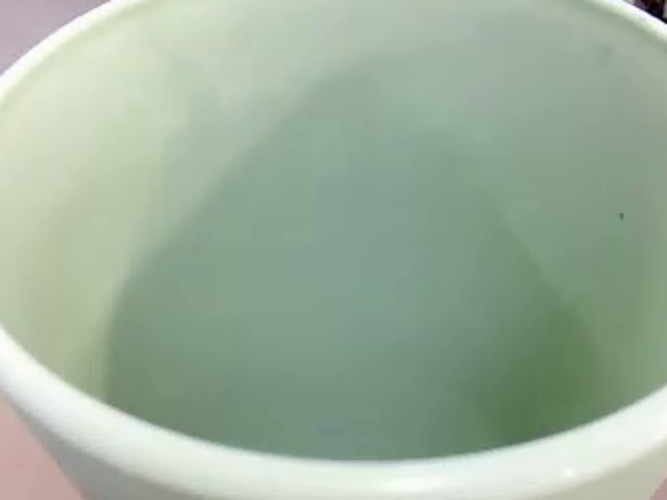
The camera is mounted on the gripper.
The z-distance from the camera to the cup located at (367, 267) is 14 centimetres.
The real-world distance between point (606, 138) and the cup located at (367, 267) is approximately 5 centimetres.
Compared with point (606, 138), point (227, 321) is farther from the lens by 3 centimetres.
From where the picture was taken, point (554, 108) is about 11 centimetres away.
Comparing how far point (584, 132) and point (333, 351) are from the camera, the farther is point (333, 351).
